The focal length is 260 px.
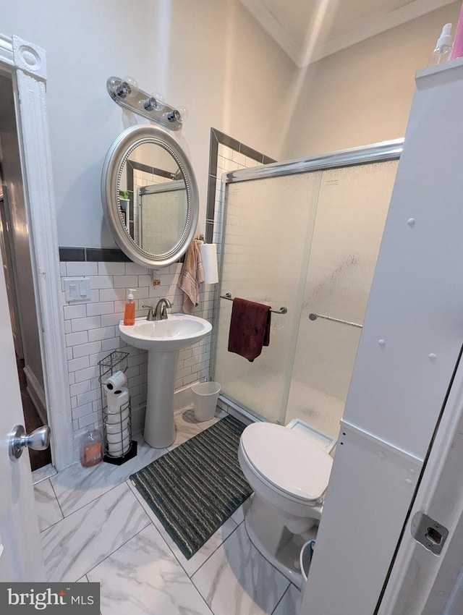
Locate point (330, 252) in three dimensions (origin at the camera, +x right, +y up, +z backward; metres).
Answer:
(0.61, 0.33, -1.56)

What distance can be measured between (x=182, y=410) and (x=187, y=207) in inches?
61.8

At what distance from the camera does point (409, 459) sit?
1.63 feet

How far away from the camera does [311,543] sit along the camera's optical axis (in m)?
1.00

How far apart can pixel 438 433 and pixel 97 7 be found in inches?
78.2

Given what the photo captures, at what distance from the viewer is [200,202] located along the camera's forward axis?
1807mm

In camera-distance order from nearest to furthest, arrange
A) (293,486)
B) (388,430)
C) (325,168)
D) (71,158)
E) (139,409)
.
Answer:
(388,430)
(293,486)
(71,158)
(325,168)
(139,409)

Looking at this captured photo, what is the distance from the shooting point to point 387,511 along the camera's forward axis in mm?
534

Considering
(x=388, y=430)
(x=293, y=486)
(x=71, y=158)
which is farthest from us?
(x=71, y=158)

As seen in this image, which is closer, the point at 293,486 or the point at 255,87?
the point at 293,486

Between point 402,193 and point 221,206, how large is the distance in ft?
5.34

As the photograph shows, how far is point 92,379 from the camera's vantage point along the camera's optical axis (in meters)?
1.50

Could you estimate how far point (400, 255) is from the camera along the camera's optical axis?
1.53ft

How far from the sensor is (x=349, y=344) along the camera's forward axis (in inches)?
61.8

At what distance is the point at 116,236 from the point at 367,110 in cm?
194

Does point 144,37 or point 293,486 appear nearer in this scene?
point 293,486

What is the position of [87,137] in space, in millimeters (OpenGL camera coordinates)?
(-710, 838, -1258)

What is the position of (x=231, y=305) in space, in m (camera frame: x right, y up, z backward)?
(0.00, 0.01, -2.04)

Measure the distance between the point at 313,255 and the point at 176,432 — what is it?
1554mm

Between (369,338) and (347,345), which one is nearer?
(369,338)

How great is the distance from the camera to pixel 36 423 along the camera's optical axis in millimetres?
1880

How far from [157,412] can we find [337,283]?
1398 mm

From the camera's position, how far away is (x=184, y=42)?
4.78 ft
